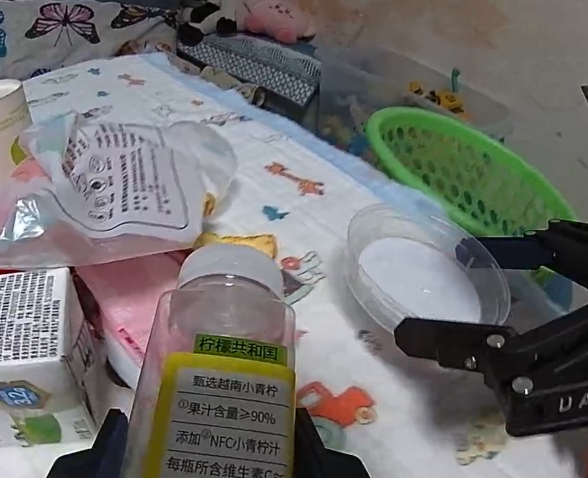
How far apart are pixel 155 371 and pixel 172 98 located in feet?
1.27

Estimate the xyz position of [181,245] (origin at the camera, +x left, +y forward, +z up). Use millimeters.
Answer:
(42, 155, -2)

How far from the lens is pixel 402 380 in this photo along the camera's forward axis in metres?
0.20

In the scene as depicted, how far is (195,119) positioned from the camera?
0.39 m

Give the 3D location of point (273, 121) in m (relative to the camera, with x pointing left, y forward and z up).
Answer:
(0.017, 0.409, 0.118)

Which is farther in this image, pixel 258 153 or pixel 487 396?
pixel 258 153

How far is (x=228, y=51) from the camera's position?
1211 mm

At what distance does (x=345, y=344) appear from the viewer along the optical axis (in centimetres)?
20.9

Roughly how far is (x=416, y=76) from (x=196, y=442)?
3.802ft

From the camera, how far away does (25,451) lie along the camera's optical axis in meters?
0.13

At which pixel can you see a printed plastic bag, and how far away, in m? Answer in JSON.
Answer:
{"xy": [110, 184], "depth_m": 0.158}

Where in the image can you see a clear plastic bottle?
(216, 464)

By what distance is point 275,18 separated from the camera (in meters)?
1.17

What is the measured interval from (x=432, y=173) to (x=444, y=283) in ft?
1.20

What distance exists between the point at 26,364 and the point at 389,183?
0.30 meters

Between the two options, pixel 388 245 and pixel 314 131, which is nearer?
pixel 388 245

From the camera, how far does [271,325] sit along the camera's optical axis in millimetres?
124

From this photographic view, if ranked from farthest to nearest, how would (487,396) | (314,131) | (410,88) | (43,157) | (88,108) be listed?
(314,131) > (410,88) > (88,108) > (487,396) > (43,157)

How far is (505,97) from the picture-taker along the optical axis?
932mm
